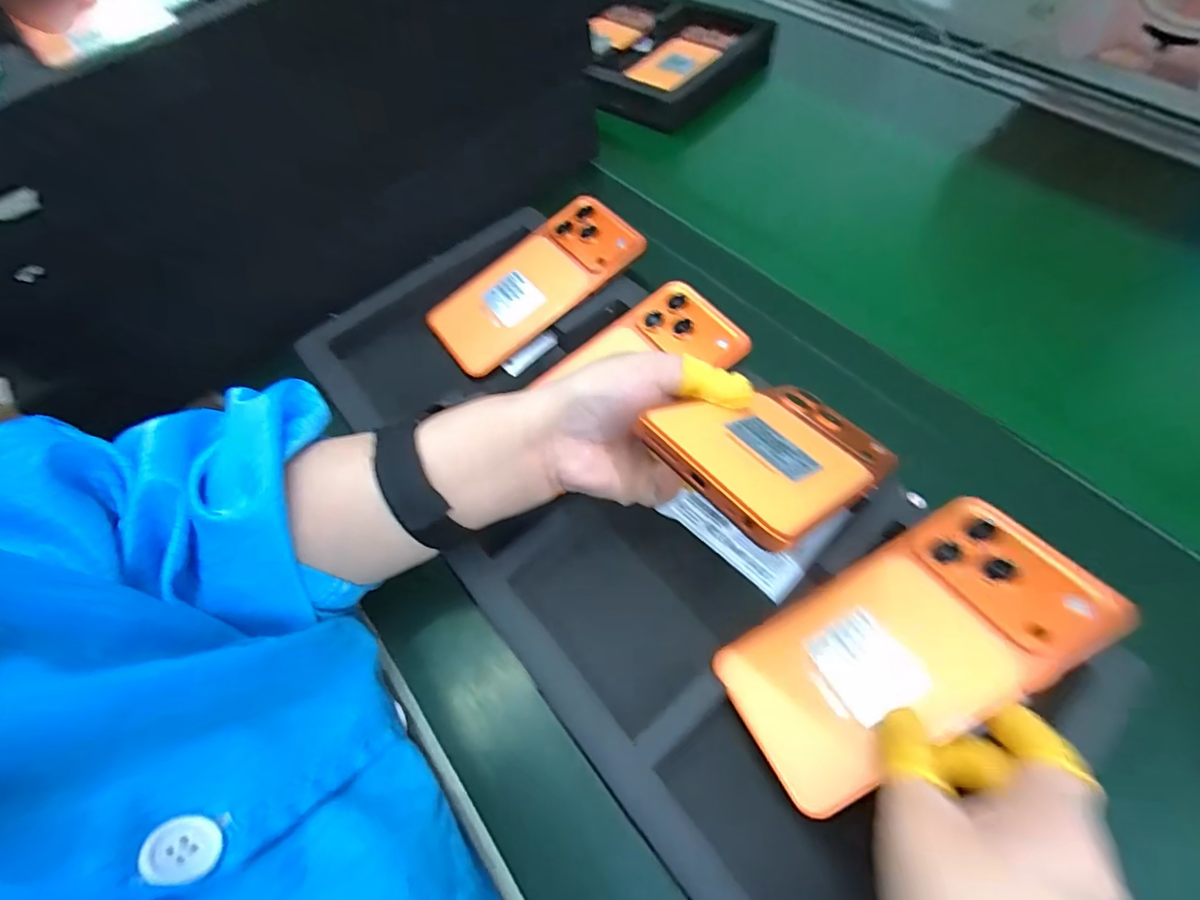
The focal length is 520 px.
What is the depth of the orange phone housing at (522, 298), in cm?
39.2
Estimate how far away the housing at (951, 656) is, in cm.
23.8
